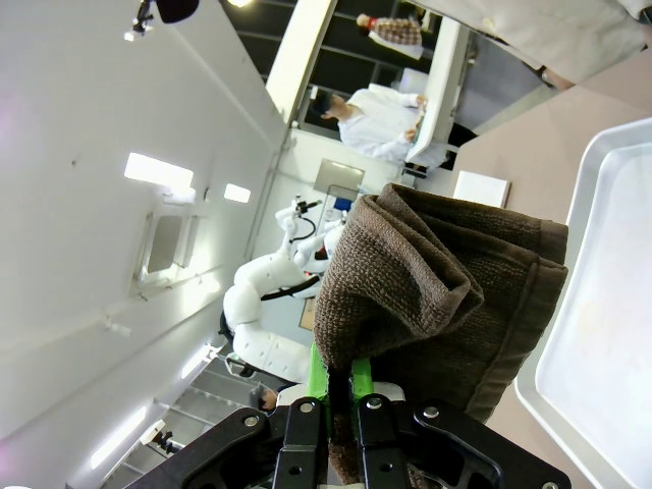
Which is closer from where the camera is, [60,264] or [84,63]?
[84,63]

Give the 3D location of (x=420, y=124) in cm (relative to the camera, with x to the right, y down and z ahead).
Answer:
(55.1, -74.3, 205.8)

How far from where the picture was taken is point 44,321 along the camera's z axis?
66.63 inches

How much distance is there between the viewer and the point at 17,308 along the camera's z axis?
1.46 meters

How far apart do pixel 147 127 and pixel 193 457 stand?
2.68 metres

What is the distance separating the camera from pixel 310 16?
526.2cm

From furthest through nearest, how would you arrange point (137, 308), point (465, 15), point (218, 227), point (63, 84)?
1. point (218, 227)
2. point (137, 308)
3. point (63, 84)
4. point (465, 15)

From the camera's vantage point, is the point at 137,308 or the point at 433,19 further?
the point at 433,19

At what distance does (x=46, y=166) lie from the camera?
147.4 cm

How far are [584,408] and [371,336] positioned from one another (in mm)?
350

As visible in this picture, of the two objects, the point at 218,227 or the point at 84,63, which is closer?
the point at 84,63

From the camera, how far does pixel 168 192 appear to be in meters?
2.88

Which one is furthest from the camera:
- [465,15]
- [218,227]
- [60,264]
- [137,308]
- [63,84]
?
[218,227]

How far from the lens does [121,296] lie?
8.318 ft

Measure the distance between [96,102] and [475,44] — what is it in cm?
413.6

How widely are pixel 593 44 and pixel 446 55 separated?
163.8 centimetres

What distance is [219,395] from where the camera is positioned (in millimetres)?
4343

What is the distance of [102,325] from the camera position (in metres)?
2.33

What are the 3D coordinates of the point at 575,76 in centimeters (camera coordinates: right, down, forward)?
(40.0, -28.1, 45.7)

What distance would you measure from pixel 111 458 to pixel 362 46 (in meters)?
6.53

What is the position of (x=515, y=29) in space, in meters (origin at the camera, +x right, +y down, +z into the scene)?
(0.284, -0.333, 0.436)

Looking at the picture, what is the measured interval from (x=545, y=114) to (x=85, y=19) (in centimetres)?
201.0

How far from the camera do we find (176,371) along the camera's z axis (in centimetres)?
394.7
